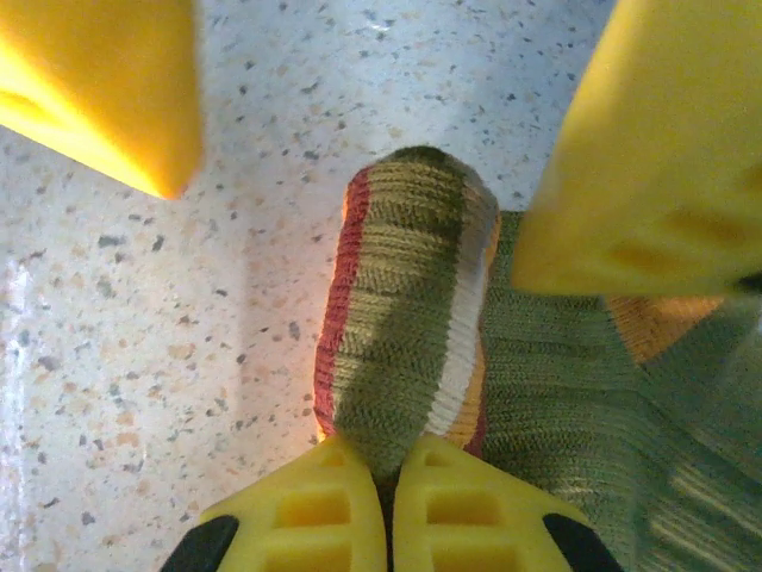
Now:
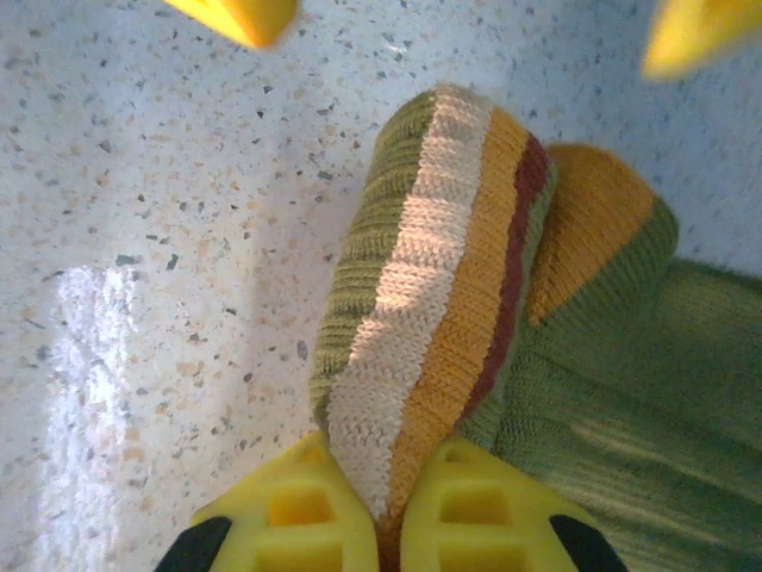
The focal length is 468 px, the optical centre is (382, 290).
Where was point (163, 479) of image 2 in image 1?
[159, 462]
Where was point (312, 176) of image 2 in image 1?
[298, 156]
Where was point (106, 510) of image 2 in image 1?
[102, 495]
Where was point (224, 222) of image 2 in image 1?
[210, 202]
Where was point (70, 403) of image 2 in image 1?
[57, 389]
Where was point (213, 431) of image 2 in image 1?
[208, 413]
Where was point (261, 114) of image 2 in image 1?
[244, 91]
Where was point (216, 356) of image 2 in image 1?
[207, 338]
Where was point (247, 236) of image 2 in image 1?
[234, 217]
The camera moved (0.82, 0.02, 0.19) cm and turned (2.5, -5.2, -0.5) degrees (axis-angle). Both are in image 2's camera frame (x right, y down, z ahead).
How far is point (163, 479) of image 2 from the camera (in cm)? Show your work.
Match in image 1: (159, 462)
Lens distortion: small
Without the rotation = (159, 462) rotated by (-2.5, 5.2, 0.5) degrees = (204, 477)
Disparity in x = 204 - 163 = 41 px
Pixels from centre = 204 - 382 = -178 px
Depth = (focal length · move right - pixels from centre · move ahead) / disparity = (468 · 0.82 - (-178) · 0.19) / 41 = (383.76 - (-33.82)) / 41 = 417.58 / 41 = 10.2 cm
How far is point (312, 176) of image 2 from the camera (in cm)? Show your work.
Match in image 1: (298, 156)
Lens distortion: small
Without the rotation = (298, 156) rotated by (-2.5, 5.2, 0.5) degrees = (343, 179)
Disparity in x = 343 - 312 = 31 px
Pixels from centre = 343 - 382 = -39 px
Depth = (focal length · move right - pixels from centre · move ahead) / disparity = (468 · 0.82 - (-39) · 0.19) / 31 = (383.76 - (-7.41)) / 31 = 391.17 / 31 = 12.6 cm
